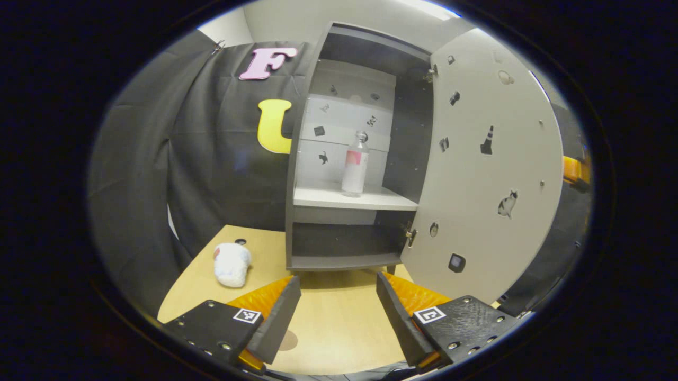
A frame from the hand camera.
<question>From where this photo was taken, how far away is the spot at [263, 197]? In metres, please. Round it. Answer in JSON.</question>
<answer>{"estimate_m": 0.82}</answer>
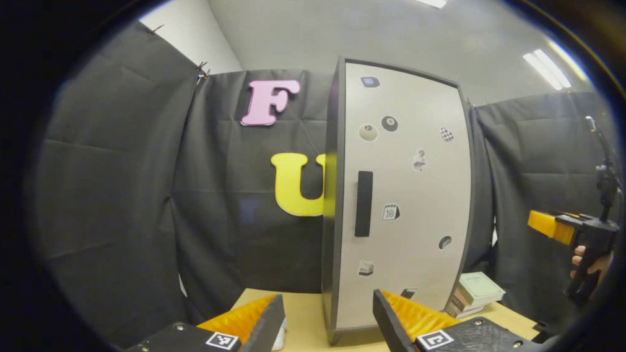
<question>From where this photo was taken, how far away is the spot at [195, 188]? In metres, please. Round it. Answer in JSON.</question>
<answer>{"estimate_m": 0.89}</answer>
